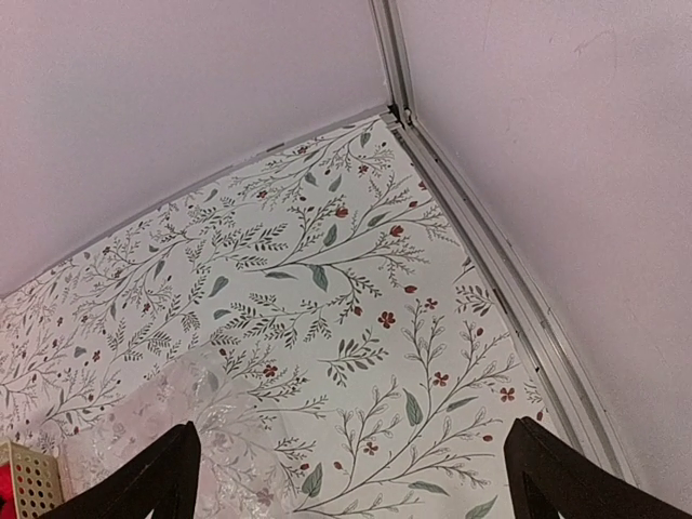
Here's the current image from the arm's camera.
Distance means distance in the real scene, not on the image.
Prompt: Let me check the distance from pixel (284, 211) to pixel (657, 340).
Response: About 42.3 cm

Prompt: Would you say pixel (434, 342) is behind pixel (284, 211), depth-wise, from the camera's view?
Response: No

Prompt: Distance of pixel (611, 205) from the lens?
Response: About 20.7 cm

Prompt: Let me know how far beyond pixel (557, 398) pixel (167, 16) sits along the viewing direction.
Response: About 8.8 cm

